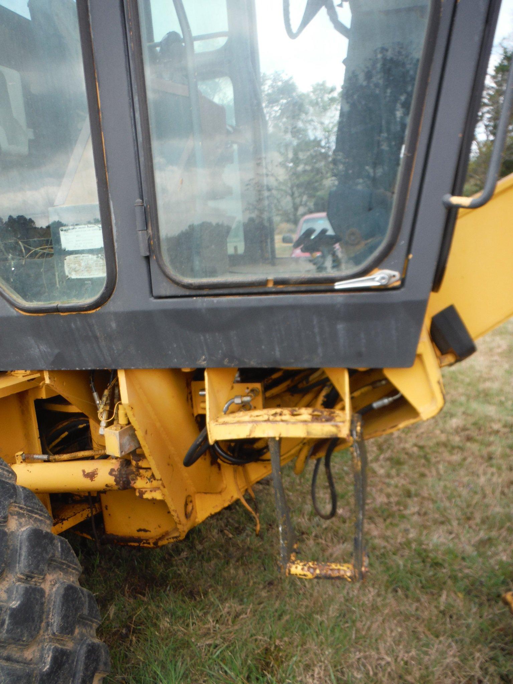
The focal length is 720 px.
What depth does the camera see the hydraulic hose at column 197, row 449 at? Round it. 6 feet.
Q: distance between the black rubber hose at column 329, row 482 and the surface at column 181, row 60? Round it. 4 feet.
How far is the hydraulic hose at column 197, row 449 from the surface at column 423, row 45? Round it. 4 feet.
Measured from the camera, is the black rubber hose at column 329, row 482 farther than the surface at column 181, row 60? Answer yes or no. Yes.
Can you tell if the surface at column 423, row 45 is more than 3 feet away from the camera? Answer yes or no. Yes.
How far off is the surface at column 362, row 263 from whoever took this picture? Round it. 5 feet.
What's the distance from my viewpoint to the surface at column 148, row 356? Round it. 5 feet.
